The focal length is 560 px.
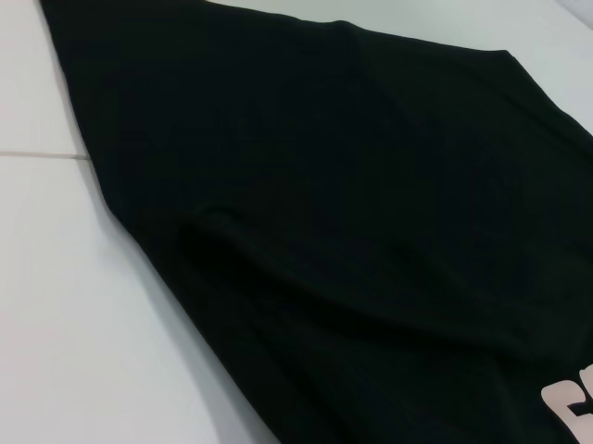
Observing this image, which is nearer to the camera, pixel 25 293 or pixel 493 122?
pixel 25 293

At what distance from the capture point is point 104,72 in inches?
13.81

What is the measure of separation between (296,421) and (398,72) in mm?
375

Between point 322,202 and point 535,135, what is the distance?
0.947 ft

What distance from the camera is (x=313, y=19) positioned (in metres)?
0.533

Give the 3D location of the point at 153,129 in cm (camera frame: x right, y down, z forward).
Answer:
(-8.0, -5.6, 33.0)

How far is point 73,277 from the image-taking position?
243 mm

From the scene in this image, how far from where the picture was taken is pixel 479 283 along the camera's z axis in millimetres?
344

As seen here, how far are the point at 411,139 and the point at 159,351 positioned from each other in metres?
0.278

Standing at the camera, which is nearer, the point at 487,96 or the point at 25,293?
the point at 25,293

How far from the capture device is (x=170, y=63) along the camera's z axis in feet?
1.264

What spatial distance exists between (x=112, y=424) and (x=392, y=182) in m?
0.249

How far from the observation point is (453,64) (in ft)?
1.907

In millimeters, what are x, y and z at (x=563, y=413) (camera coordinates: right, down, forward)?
(143, 99, 298)

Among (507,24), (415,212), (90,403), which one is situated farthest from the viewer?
(507,24)

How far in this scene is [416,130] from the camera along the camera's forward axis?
17.64 inches

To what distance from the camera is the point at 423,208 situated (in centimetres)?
38.1

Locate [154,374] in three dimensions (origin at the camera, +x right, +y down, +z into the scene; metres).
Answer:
(-0.054, 0.059, 0.225)

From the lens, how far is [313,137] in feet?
1.281

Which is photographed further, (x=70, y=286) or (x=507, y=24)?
(x=507, y=24)

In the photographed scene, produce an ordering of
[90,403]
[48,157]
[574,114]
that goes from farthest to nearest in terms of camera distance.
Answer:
[574,114] → [48,157] → [90,403]

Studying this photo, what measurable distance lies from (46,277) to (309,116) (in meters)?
0.229

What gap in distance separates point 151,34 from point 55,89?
0.102 meters
